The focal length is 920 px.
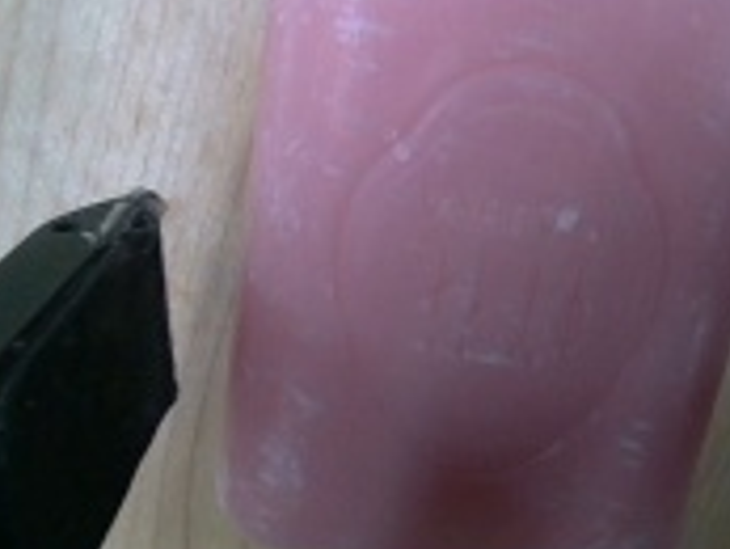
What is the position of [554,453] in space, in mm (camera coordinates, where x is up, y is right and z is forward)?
(-19, 20, 95)

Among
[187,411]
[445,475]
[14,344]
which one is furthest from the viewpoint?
[187,411]

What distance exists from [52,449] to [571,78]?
0.170 ft

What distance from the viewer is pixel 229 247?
0.400ft

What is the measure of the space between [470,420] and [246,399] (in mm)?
21

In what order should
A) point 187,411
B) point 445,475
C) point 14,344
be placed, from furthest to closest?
point 187,411 → point 445,475 → point 14,344

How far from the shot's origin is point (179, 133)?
4.61 inches

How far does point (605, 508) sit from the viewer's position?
0.313ft

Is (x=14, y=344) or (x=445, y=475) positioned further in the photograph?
(x=445, y=475)

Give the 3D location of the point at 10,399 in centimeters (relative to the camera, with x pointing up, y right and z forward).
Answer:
(-0.9, -2.5, 6.8)

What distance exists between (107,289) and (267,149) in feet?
0.062

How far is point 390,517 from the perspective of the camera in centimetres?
10.0

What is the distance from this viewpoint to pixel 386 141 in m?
0.075

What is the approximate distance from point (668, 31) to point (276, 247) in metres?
0.041

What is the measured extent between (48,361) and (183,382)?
0.056 metres

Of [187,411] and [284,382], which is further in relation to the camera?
[187,411]

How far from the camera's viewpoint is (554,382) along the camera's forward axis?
0.083 meters

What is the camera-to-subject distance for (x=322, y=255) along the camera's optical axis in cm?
8.0

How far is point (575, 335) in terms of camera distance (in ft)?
0.269

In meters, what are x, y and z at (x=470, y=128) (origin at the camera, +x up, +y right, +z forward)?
(0.012, 0.009, 0.074)

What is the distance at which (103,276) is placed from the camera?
3.24 inches
